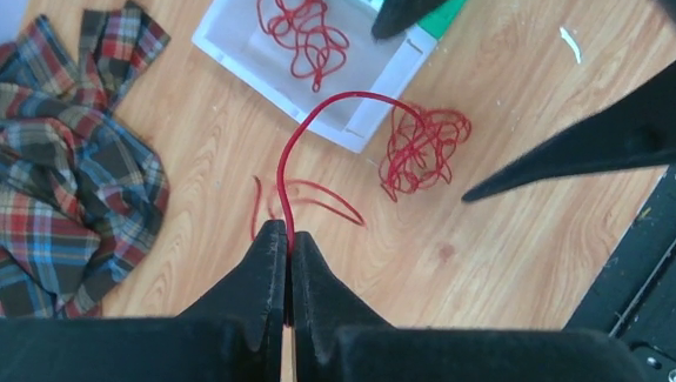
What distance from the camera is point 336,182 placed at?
50.9 centimetres

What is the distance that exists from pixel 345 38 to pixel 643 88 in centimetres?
38.3

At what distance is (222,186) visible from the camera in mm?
545

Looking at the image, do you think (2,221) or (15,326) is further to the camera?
(2,221)

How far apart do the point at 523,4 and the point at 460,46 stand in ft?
0.202

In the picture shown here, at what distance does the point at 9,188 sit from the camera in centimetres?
54.9

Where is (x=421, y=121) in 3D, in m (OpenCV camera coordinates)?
(0.076, -0.065, 0.479)

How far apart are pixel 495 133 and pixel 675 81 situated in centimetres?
35.6

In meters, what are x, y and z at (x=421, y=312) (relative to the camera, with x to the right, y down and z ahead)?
(0.078, 0.115, 0.497)

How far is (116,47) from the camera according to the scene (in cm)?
54.4

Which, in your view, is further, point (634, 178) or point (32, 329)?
point (634, 178)

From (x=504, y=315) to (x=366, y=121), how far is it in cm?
21.5

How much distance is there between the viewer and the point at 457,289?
48.5cm

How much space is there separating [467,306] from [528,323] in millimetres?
53

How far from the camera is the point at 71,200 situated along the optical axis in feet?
1.821

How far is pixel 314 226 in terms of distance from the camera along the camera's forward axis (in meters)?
0.519

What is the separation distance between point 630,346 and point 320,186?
0.991 ft

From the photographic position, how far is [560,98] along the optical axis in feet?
1.465

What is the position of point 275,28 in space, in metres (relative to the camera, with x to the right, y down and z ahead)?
(-0.064, -0.164, 0.503)

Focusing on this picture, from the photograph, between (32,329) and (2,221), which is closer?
(32,329)

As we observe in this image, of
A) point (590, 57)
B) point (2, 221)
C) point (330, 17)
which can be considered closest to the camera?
point (590, 57)

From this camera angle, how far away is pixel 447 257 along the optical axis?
0.485m

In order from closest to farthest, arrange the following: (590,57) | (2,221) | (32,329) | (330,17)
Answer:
(32,329) < (590,57) < (330,17) < (2,221)
